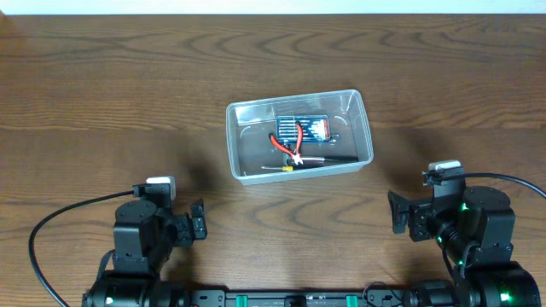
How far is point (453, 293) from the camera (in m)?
0.685
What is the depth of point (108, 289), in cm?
51.2
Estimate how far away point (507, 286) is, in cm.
46.8
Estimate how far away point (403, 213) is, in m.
0.638
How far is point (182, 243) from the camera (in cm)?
67.9
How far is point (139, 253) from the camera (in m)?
0.537
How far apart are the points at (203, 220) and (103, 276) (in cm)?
18.7
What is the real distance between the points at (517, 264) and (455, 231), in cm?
8.7
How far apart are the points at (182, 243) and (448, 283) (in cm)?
48.1
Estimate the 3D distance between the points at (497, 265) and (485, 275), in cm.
4.9
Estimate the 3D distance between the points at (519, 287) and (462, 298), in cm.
6.5
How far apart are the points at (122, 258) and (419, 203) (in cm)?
45.6
